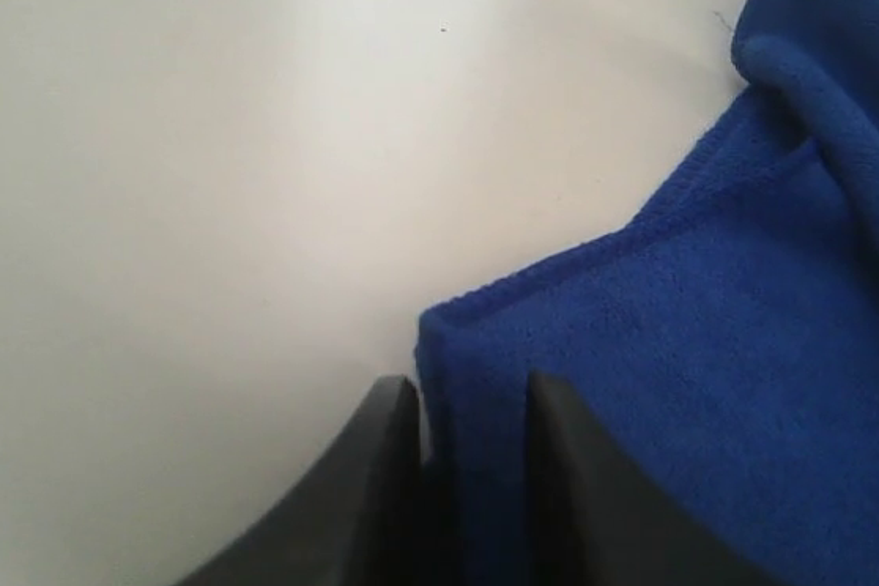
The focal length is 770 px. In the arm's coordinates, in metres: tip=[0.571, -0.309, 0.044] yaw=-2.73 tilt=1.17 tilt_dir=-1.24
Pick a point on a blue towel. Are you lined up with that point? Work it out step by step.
Blue towel: pixel (763, 337)
Where the gripper would land if lowered vertically: (450, 483)
Error right in the image ~ 0.065 m
Error up in the image ~ 0.036 m
Image right, in the arm's axes = (cos(yaw), sin(yaw)) = (cos(-2.73), sin(-2.73)) = (-0.916, -0.400)
Image up, in the arm's axes = (-sin(yaw), cos(yaw)) = (0.400, -0.916)
Move = error right * image right + error up * image up = 0.065 * (-0.916, -0.400) + 0.036 * (0.400, -0.916) = (-0.045, -0.059) m
Goal = tip + move = (0.571, -0.309) + (-0.045, -0.059) = (0.526, -0.368) m
Distance to move = sqrt((-0.045)**2 + (-0.059)**2) = 0.074 m
Lined up (within 0.02 m)? 0.074 >= 0.02, so no
